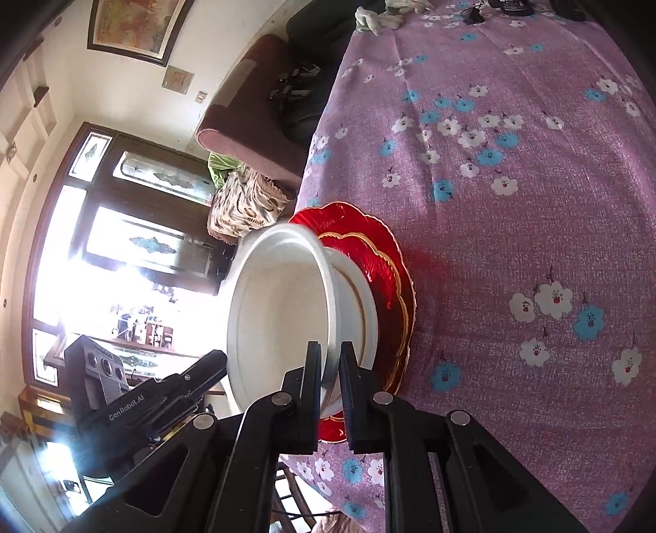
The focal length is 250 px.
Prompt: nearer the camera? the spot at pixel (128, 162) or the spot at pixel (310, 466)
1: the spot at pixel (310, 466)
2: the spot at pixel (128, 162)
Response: 1

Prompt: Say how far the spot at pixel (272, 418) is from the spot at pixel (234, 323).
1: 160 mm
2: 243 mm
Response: 1

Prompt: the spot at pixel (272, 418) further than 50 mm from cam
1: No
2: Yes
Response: 2

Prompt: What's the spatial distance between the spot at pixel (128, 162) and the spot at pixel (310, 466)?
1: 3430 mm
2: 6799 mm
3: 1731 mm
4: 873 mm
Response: 1

